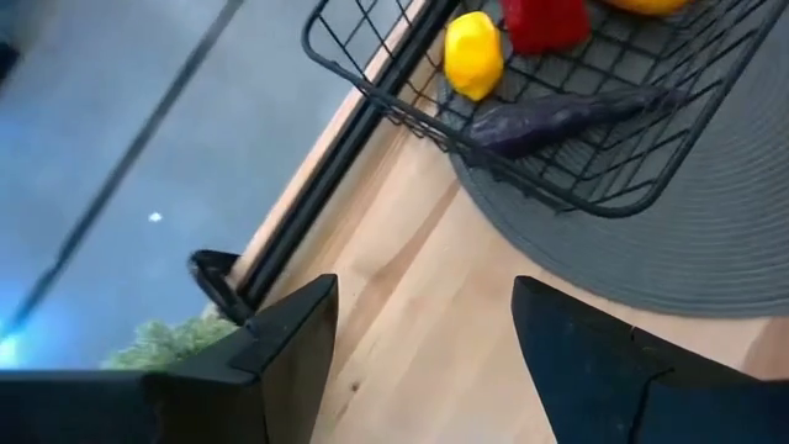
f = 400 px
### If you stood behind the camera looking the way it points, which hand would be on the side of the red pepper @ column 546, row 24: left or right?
Right

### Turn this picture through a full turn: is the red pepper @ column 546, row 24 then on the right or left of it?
Right

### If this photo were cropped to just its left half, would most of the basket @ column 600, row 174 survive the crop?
No

